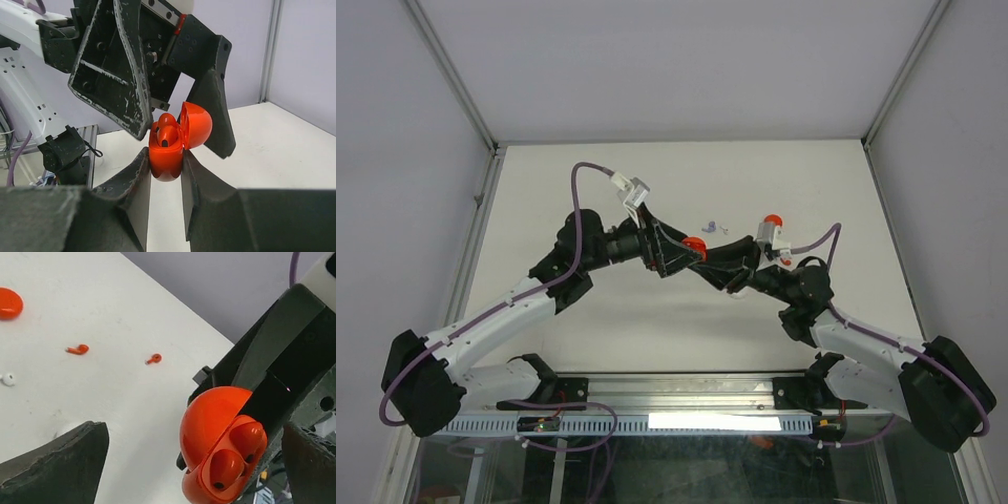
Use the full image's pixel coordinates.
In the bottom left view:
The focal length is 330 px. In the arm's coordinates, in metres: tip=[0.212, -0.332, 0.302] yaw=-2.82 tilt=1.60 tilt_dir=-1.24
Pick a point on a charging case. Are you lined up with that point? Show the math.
Charging case: pixel (217, 451)
Spot straight below the gripper: (192, 427)
Error right in the picture ≈ 0.005 m
Error up in the picture ≈ -0.016 m
Picture right, in the arm's axes = (cos(yaw), sin(yaw)) = (cos(-2.82), sin(-2.82)) = (-0.949, -0.316)
Picture up, in the arm's axes = (-sin(yaw), cos(yaw)) = (0.316, -0.949)
Move = error right × picture right + error up × picture up = 0.005 × (-0.949, -0.316) + (-0.016) × (0.316, -0.949) = (-0.010, 0.014) m
New position = tip + move = (0.212, -0.332) + (-0.010, 0.014) = (0.202, -0.318) m
Distance to move = √((-0.010)² + 0.014²) = 0.017 m
Lined up (within 0.02 m)? 0.017 < 0.02, so yes
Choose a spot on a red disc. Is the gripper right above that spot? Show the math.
Red disc: pixel (2, 304)
Spot straight below the gripper: (192, 427)
Error right in the picture ≈ -0.149 m
Error up in the picture ≈ 0.287 m
Picture right, in the arm's axes = (cos(yaw), sin(yaw)) = (cos(-2.82), sin(-2.82)) = (-0.949, -0.316)
Picture up, in the arm's axes = (-sin(yaw), cos(yaw)) = (0.316, -0.949)
Move = error right × picture right + error up × picture up = -0.149 × (-0.949, -0.316) + 0.287 × (0.316, -0.949) = (0.232, -0.225) m
New position = tip + move = (0.212, -0.332) + (0.232, -0.225) = (0.444, -0.557) m
Distance to move = √(0.232² + (-0.225)²) = 0.323 m
Lined up (within 0.02 m)? 0.323 ≥ 0.02, so no
